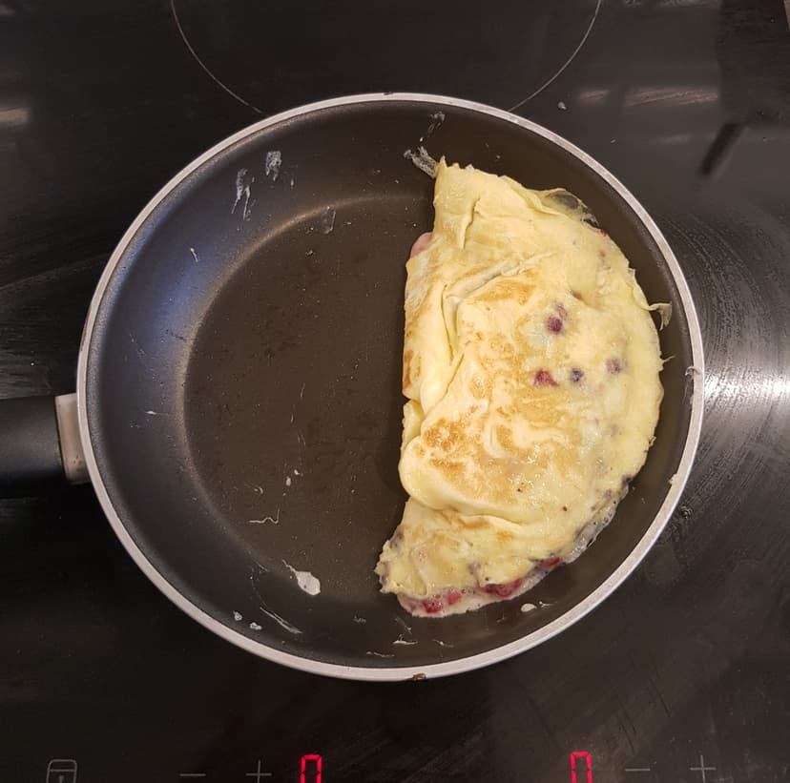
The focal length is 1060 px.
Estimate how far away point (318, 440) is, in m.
0.515
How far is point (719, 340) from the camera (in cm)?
53.1
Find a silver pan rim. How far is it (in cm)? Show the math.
Pixel: (496, 650)
Edges: (81, 431), (701, 398)
Size in the image = √((701 - 81)² + (431 - 398)²) = 621 px
Actual size ≈ 26.5 cm
Depth = focal length · actual size / size in the image = 1060 · 26.5 / 621 = 45.2 cm
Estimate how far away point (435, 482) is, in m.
0.477
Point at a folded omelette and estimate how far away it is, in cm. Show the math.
Pixel: (513, 393)
Edges: (483, 603), (544, 191)
Size in the image = √((544 - 483)² + (603 - 191)²) = 416 px
Actual size ≈ 19.2 cm
Depth = focal length · actual size / size in the image = 1060 · 19.2 / 416 = 48.9 cm
